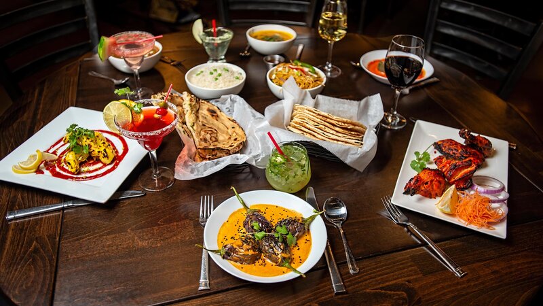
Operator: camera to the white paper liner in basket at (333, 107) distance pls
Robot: 1.051 m
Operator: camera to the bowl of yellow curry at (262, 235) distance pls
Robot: 0.729 m
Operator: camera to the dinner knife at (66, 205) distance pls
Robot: 0.826 m
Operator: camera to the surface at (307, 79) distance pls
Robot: 1.130 m
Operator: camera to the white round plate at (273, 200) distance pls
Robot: 0.818 m
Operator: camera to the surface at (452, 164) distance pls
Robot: 0.880 m
